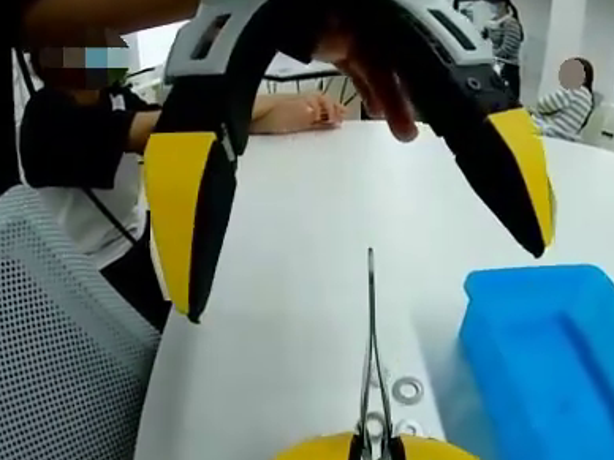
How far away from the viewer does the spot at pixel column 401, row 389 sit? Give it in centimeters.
I'd estimate 17.8 cm.
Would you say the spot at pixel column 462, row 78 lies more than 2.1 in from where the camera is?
yes
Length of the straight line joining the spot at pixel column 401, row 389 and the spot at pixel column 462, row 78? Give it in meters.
Around 0.171 m.
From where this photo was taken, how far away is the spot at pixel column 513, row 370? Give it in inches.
The depth is 5.0 in.
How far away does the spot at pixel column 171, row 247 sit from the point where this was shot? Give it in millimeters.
Its depth is about 82 mm.
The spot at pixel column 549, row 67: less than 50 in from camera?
no
